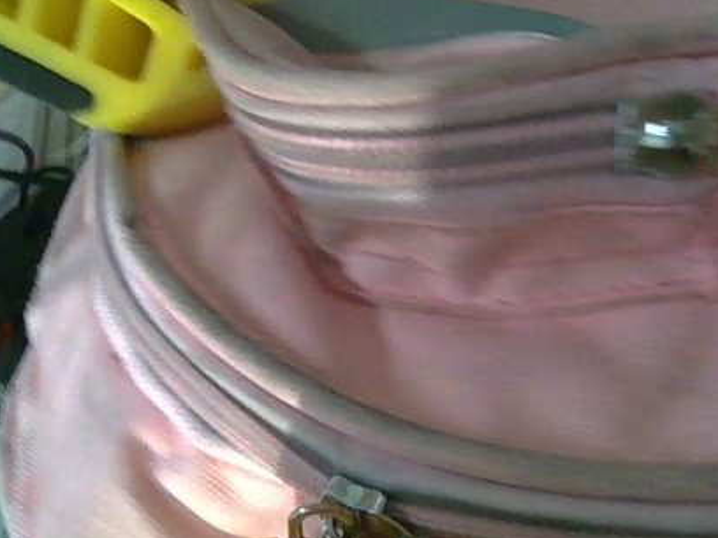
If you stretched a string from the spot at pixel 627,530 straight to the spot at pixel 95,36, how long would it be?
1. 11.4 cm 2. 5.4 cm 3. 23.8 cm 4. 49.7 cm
1

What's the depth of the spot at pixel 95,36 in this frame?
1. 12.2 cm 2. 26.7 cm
1

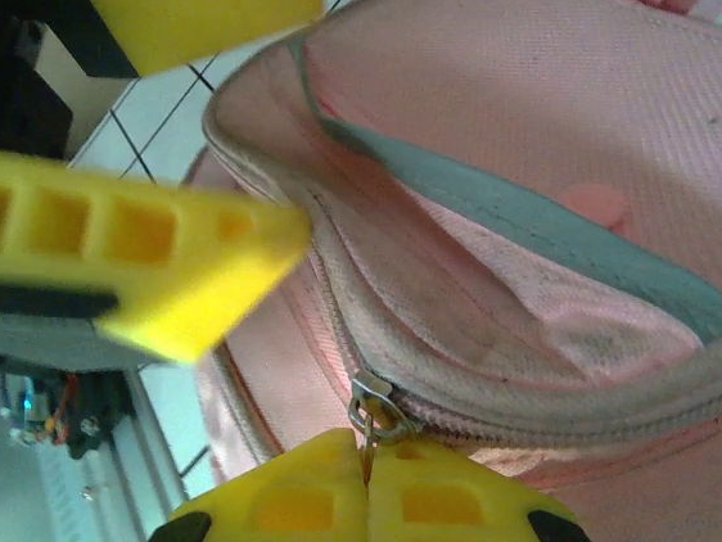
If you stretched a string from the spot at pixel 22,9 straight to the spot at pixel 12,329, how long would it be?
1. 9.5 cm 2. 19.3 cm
1

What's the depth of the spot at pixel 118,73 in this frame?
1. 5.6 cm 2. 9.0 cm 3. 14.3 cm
3

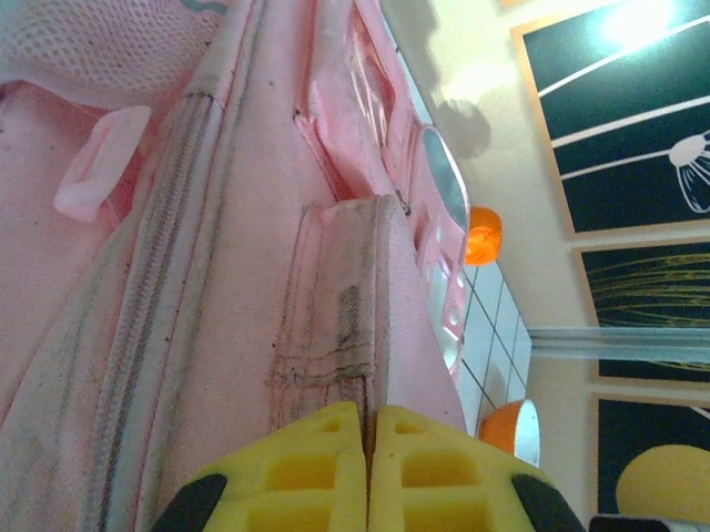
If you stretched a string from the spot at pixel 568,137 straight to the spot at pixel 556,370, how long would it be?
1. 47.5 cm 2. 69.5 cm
1

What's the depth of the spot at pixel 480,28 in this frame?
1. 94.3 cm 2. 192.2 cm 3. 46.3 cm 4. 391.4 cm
3

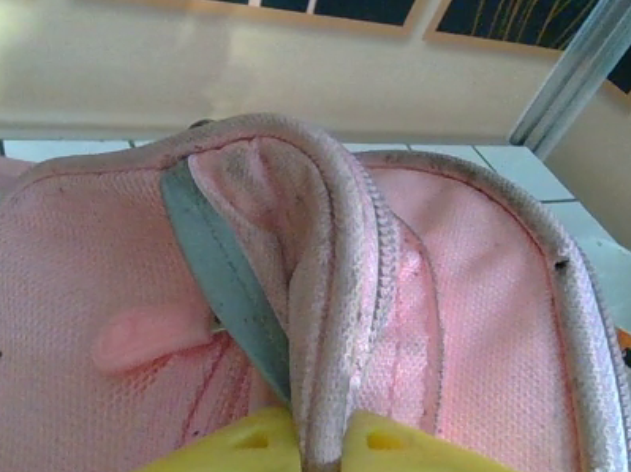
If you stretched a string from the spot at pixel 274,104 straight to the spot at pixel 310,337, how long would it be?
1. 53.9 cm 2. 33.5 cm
1

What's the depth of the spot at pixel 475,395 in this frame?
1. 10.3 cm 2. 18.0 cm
1

